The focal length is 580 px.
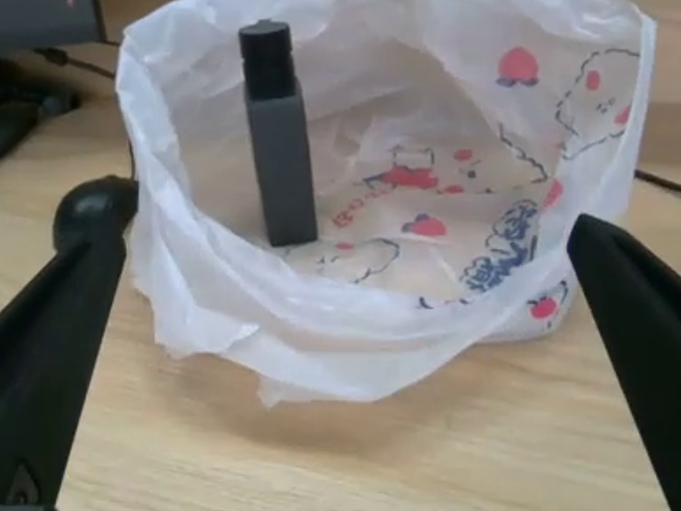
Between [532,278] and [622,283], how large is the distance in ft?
0.588

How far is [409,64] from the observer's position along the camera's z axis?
1.467 ft

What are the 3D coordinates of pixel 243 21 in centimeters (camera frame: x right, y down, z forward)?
(-6.7, -16.0, 39.1)

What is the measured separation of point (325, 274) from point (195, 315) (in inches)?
3.95

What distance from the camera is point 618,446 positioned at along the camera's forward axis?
24.5 centimetres

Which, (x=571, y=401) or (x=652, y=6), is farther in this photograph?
(x=652, y=6)

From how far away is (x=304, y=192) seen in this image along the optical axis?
0.363 meters

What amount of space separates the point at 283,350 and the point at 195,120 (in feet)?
0.768

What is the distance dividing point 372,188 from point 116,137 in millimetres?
285

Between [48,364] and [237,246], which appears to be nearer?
[48,364]

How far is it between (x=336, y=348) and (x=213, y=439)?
70 millimetres

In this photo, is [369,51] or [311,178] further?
[369,51]

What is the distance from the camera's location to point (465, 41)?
0.389 m

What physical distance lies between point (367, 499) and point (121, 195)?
0.958 feet

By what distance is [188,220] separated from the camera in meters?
0.283

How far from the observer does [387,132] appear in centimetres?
50.0

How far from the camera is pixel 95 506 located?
9.34 inches

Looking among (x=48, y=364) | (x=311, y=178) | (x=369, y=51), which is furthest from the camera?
(x=369, y=51)

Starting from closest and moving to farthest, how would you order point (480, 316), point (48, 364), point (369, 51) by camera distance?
point (48, 364)
point (480, 316)
point (369, 51)

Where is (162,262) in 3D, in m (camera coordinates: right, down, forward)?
(-0.091, 0.004, 0.287)

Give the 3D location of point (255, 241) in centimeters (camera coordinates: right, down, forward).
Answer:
(-5.7, -0.9, 37.8)

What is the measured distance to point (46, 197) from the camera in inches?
18.46

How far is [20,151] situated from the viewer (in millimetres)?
555
